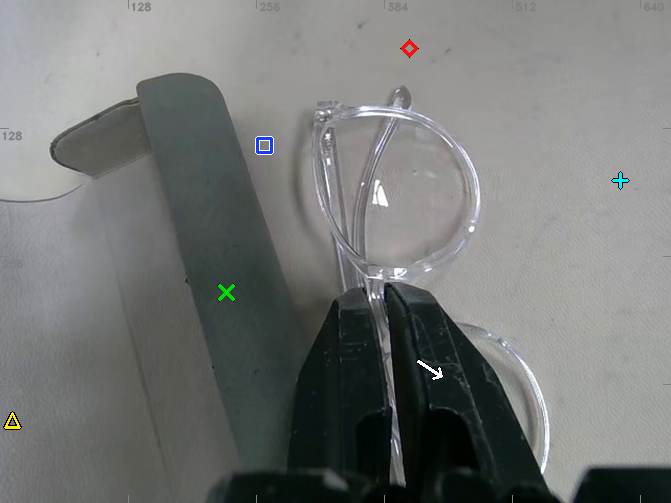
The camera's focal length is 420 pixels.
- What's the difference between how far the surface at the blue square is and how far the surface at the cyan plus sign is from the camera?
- approx. 20 mm
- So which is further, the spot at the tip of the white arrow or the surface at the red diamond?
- the surface at the red diamond
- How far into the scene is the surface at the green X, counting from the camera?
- approx. 97 mm
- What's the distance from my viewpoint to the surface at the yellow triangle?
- approx. 123 mm
